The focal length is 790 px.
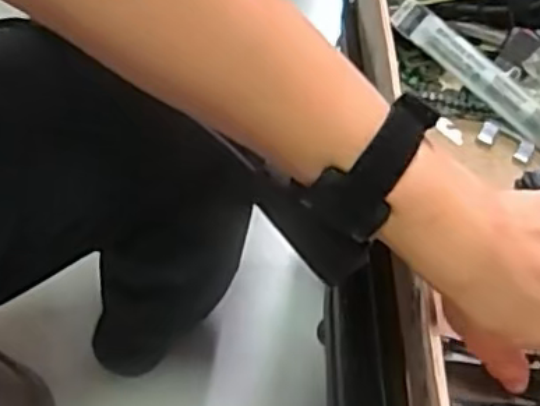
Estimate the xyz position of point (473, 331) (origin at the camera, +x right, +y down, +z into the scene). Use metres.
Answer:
(0.100, 0.063, 0.390)

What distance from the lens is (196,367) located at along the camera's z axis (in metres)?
0.940

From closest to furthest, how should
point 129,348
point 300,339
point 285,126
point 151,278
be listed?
point 285,126 < point 151,278 < point 129,348 < point 300,339

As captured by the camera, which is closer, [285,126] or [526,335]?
[285,126]

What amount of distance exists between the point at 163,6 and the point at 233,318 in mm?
683

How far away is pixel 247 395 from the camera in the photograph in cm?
92.2

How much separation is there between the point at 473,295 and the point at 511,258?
0.024 meters

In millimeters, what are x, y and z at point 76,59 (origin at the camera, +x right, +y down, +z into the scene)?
(-116, -86, 467)

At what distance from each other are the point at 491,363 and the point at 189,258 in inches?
10.76

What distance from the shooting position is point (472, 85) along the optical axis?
58.1 cm

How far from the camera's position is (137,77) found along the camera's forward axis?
0.352 metres

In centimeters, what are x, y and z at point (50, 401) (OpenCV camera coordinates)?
(-25.7, 23.2, 92.1)

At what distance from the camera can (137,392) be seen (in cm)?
92.7

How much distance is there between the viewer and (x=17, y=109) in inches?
18.08

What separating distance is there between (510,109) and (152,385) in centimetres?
55.1

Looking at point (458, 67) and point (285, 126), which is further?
point (458, 67)

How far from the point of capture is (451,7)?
596 millimetres

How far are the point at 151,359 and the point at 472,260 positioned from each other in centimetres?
57.4

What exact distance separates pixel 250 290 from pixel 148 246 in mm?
403

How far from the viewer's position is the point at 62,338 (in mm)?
935

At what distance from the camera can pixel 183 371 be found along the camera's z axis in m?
0.939

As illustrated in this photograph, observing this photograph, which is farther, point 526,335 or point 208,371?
point 208,371

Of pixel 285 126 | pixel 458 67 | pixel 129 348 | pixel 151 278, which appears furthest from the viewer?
pixel 129 348
